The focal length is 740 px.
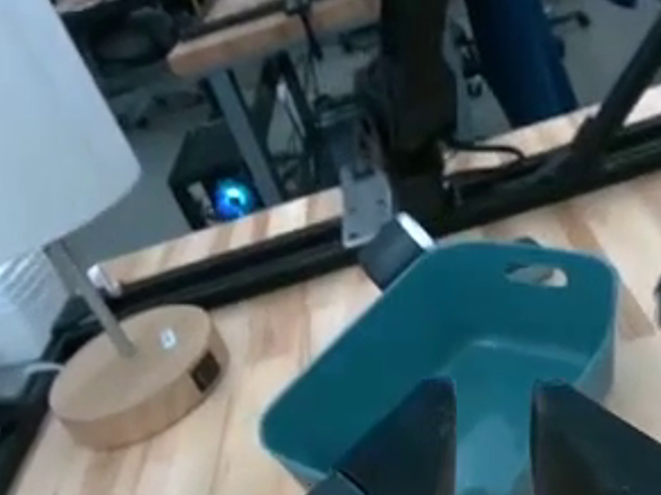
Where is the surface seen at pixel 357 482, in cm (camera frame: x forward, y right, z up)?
(7.0, 0.3, -2.3)

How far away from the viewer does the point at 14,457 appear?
599 millimetres

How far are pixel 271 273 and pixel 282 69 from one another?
8.390 feet

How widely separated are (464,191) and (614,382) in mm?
290

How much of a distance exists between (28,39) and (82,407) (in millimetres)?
268

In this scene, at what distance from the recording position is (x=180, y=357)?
0.594 meters

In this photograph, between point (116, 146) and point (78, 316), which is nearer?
point (116, 146)

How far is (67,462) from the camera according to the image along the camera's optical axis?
22.97 inches

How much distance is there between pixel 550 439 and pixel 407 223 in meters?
0.451

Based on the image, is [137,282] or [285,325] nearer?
[285,325]

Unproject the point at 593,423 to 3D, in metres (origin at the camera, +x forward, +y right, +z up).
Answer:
(0.082, 0.031, -0.021)

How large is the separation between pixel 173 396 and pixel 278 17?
1.567 meters

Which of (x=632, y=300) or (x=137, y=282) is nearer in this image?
(x=632, y=300)

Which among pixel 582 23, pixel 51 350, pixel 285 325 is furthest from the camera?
pixel 582 23

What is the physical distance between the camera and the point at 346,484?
7.0 centimetres

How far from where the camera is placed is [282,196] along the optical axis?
2.249 metres

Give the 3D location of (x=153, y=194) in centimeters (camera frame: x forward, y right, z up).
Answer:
(371.8, -83.9, 25.2)

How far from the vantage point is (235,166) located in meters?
2.280

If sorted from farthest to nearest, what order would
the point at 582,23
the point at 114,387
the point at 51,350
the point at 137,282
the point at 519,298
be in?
the point at 582,23 → the point at 137,282 → the point at 51,350 → the point at 114,387 → the point at 519,298

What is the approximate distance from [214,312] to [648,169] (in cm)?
41.8

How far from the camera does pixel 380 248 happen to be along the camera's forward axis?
53.4cm

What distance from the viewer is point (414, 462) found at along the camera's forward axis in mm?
74

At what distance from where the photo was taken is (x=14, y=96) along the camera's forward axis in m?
0.478
